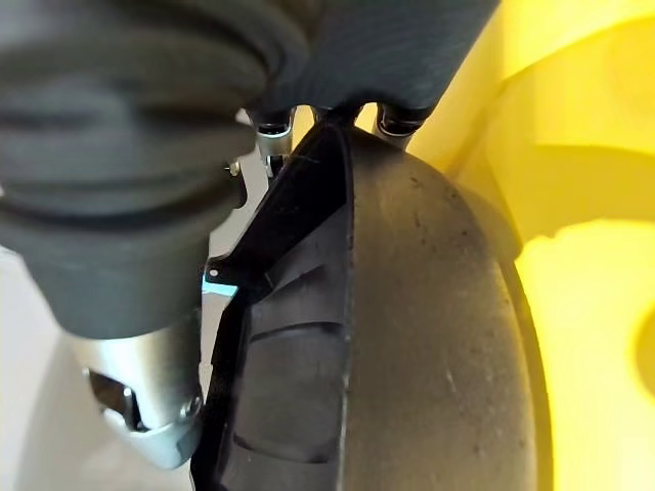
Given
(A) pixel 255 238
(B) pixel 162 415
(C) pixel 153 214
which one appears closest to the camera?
(C) pixel 153 214

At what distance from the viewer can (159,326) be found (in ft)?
0.24

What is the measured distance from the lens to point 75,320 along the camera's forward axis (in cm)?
6.7

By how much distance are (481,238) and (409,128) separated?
42 millimetres

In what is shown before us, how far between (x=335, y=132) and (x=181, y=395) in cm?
9.1

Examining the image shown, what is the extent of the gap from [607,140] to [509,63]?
0.05 metres

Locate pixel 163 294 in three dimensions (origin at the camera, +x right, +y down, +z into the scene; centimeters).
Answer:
(-3.1, 0.7, 6.7)

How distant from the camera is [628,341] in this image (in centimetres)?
10.5

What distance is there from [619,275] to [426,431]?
0.322 feet

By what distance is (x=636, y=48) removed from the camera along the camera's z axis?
11.5cm

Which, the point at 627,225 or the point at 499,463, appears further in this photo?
the point at 627,225

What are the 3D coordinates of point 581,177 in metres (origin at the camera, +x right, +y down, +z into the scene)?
(0.102, -0.032, 0.122)

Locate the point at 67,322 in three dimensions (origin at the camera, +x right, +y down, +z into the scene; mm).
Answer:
(-51, 13, 68)

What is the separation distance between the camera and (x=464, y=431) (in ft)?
0.23

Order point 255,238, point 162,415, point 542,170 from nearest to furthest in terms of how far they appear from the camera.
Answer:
point 162,415 < point 542,170 < point 255,238

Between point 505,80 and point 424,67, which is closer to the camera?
point 424,67

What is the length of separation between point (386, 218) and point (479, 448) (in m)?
0.06

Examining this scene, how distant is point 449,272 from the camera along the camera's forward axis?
0.09 meters

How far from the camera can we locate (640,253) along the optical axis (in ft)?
0.35

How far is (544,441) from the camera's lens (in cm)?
10.7

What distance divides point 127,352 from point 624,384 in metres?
0.15

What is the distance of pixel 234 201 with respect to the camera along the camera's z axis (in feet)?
0.22
